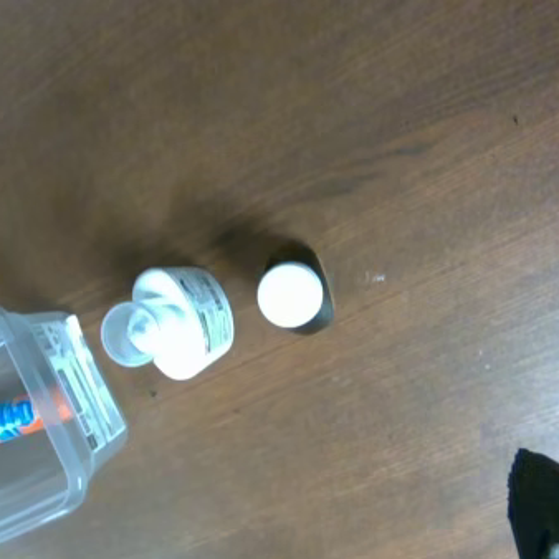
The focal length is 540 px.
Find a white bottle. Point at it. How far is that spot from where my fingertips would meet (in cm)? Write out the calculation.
Where the fingertips would meet: at (209, 492), depth ≈ 9.5 cm
White bottle: at (169, 329), depth ≈ 27.2 cm
Forward = object depth − fingertip depth = 27.2 − 9.5 = 17.7 cm
Right of the fingertips ≈ -2.0 cm
Down from the fingertips ≈ -1.7 cm
Distance = √(forward² + right² + down²) = √(17.7² + (-2.0)² + (-1.7)²) = 17.9 cm
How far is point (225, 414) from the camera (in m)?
0.381
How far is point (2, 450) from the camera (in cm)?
42.7
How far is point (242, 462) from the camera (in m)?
0.380
